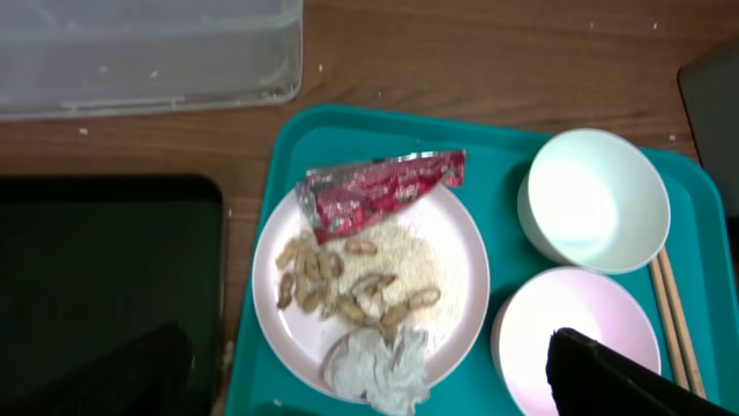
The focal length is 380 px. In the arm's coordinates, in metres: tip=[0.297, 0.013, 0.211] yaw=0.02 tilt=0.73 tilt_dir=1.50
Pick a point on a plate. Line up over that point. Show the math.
Plate: at (301, 335)
Where the gripper would land: (345, 324)
Error right in the picture ≈ -0.033 m
Error up in the picture ≈ -0.009 m
Picture right, in the arm's axes = (cos(yaw), sin(yaw)) = (cos(0.02), sin(0.02)) = (1.000, 0.020)
Picture up, in the arm's axes = (-sin(yaw), cos(yaw)) = (-0.020, 1.000)
Move = error right · picture right + error up · picture up = -0.033 · (1.000, 0.020) + (-0.009) · (-0.020, 1.000) = (-0.033, -0.010) m
Goal = tip + move = (0.297, 0.013) + (-0.033, -0.010) = (0.264, 0.003) m
Length of the move = √((-0.033)² + (-0.010)²) = 0.034 m
Lined up to begin with (within 0.02 m)? 0.034 ≥ 0.02, so no
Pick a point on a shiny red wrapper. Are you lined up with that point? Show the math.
Shiny red wrapper: at (352, 194)
Where the gripper would land: (345, 324)
Error right in the picture ≈ 0.002 m
Error up in the picture ≈ 0.091 m
Picture right, in the arm's axes = (cos(yaw), sin(yaw)) = (cos(0.02), sin(0.02)) = (1.000, 0.020)
Picture up, in the arm's axes = (-sin(yaw), cos(yaw)) = (-0.020, 1.000)
Move = error right · picture right + error up · picture up = 0.002 · (1.000, 0.020) + 0.091 · (-0.020, 1.000) = (0.000, 0.091) m
Goal = tip + move = (0.297, 0.013) + (0.000, 0.091) = (0.297, 0.104) m
Length of the move = √(0.000² + 0.091²) = 0.091 m
Lined up (within 0.02 m)? 0.091 ≥ 0.02, so no
